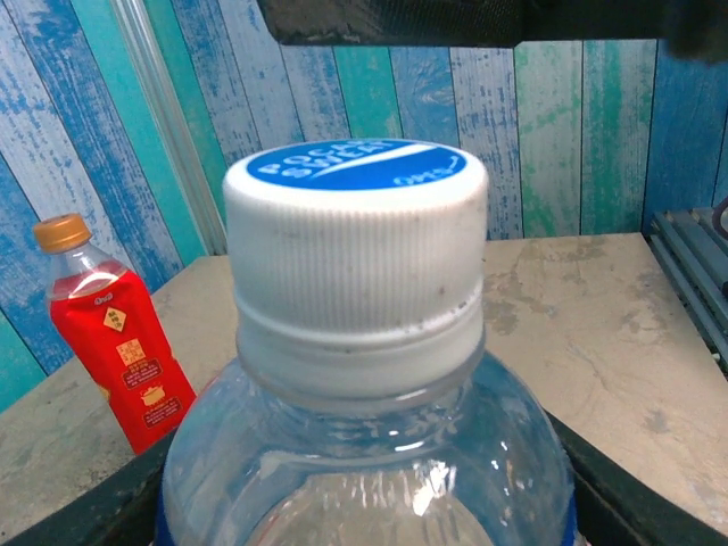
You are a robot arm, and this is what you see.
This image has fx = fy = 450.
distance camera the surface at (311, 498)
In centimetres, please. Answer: approximately 4.6 centimetres
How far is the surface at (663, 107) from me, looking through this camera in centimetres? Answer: approximately 55.3 centimetres
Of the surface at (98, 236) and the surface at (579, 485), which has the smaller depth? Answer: the surface at (579, 485)
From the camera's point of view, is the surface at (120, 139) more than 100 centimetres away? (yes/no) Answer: no
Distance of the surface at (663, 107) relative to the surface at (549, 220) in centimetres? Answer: approximately 19.7 centimetres
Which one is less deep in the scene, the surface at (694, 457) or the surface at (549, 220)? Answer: the surface at (694, 457)
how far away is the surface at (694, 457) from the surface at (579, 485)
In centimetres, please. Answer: approximately 30.7 centimetres
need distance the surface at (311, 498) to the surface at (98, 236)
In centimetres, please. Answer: approximately 70.9 centimetres
